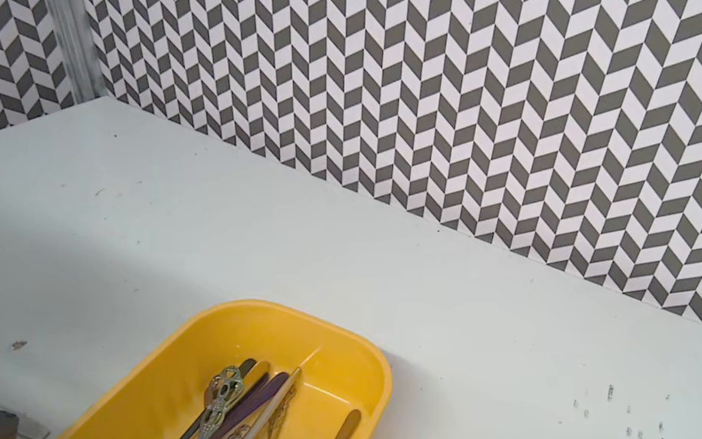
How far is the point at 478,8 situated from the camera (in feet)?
1.79

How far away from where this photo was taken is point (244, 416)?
16.07 inches

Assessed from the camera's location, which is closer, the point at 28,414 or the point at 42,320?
the point at 28,414

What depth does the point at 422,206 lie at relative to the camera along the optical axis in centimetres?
67.1

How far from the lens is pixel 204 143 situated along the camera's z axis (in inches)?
31.01

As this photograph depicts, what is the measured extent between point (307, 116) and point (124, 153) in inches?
9.62

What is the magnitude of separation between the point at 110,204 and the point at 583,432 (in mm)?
555

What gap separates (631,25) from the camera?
48.1 centimetres

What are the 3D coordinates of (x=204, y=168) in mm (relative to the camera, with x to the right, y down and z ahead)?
(-183, -56, 730)

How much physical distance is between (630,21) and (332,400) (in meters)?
0.43

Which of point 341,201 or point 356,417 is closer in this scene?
point 356,417

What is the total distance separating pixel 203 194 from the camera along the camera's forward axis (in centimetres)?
67.7

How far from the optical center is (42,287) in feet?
1.70

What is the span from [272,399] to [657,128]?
442 millimetres

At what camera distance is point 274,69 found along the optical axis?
70.2 centimetres

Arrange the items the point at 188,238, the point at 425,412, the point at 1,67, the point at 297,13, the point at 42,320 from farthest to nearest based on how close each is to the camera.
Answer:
the point at 1,67, the point at 297,13, the point at 188,238, the point at 42,320, the point at 425,412

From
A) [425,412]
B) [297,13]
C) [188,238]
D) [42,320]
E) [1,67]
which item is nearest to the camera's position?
[425,412]

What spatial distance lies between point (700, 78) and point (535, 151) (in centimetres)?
17.1

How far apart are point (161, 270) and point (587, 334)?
1.480ft

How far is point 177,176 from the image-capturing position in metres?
0.71

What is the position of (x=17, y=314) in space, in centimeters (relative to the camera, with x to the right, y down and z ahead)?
(-28.2, 8.1, 49.0)

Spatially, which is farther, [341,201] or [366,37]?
[341,201]

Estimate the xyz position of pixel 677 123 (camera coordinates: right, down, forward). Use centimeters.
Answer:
(32.7, -9.0, 48.8)
